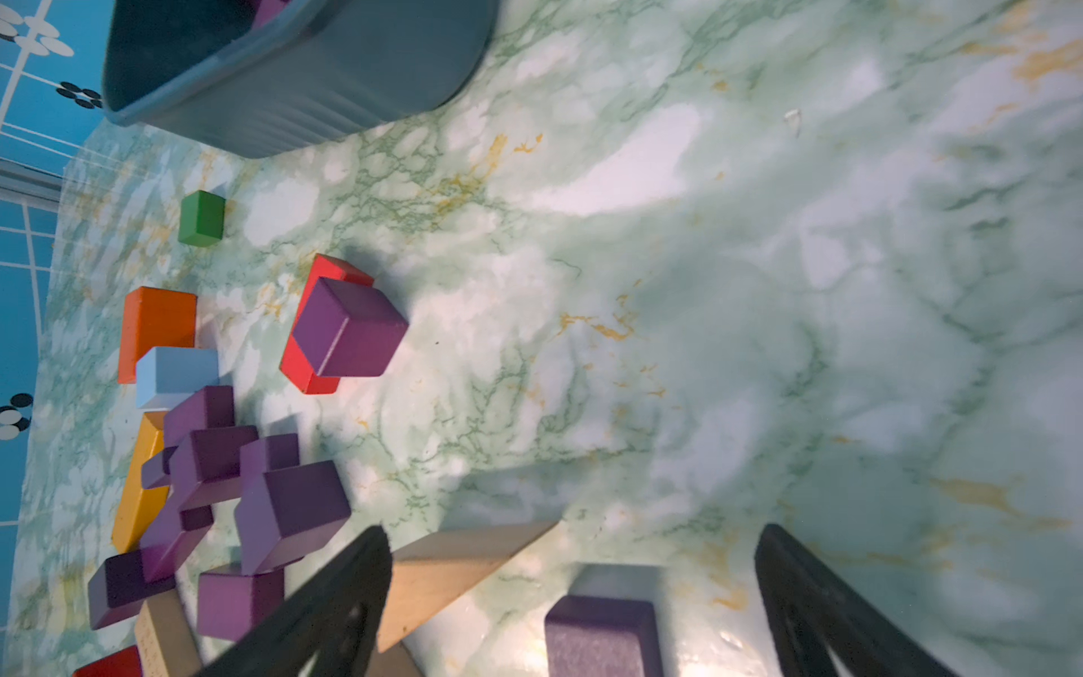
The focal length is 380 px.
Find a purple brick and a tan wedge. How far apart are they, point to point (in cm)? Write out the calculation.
Purple brick: pixel (603, 632), depth: about 10.5 cm
Tan wedge: pixel (458, 563), depth: about 11.2 cm
Offset across the image: about 4.4 cm
Depth offset = 11.2 - 10.5 = 0.7 cm
Straight-line distance = sqrt(offset across the image^2 + depth offset^2) = sqrt(4.4^2 + 0.7^2) = 4.5 cm
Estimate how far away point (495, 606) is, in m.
0.138
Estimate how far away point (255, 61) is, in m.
0.136
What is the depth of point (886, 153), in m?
0.102
